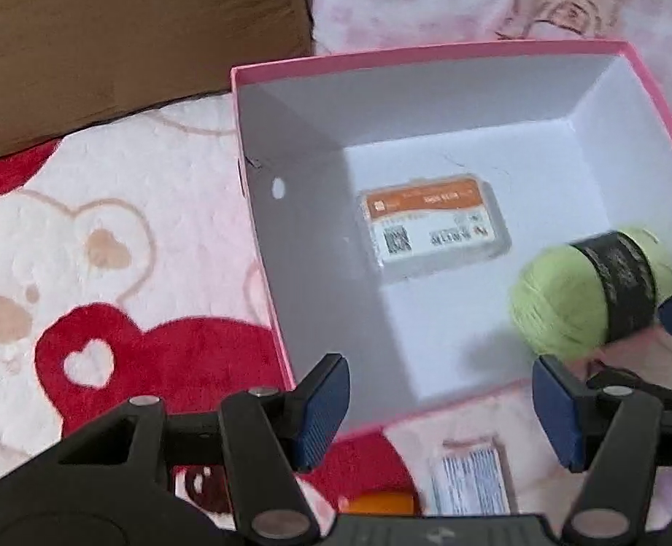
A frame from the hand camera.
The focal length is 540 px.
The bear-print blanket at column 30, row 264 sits 35.2cm from the camera.
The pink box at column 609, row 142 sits 39.0cm from the camera.
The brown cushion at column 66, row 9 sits 30.0cm from the camera.
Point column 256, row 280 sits 36.8cm from the camera.
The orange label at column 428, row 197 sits 36.3cm from the camera.
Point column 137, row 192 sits 37.5cm from the camera.
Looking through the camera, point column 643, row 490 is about 6.2cm away.
